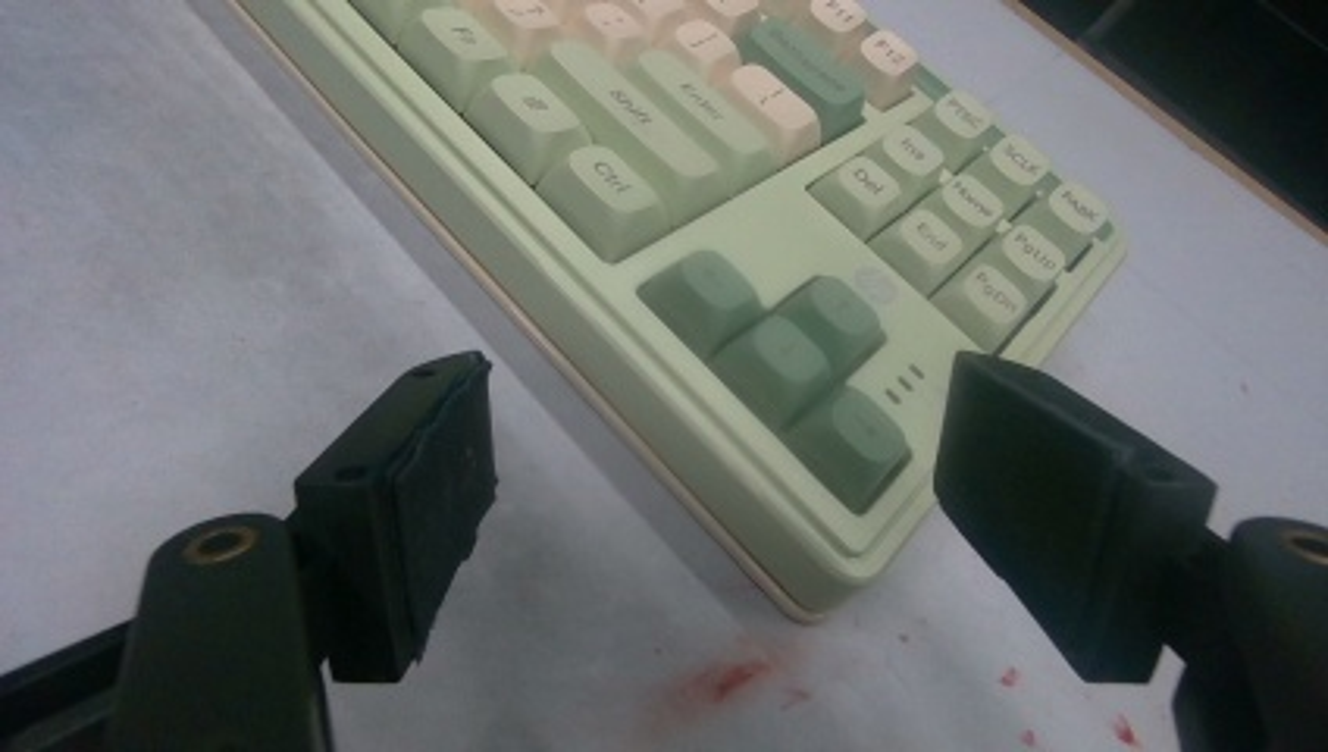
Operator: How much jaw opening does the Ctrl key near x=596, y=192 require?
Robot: About 0.9 inches.
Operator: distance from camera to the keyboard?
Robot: About 5.8 inches.
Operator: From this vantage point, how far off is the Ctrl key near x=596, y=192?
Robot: About 5.1 inches.
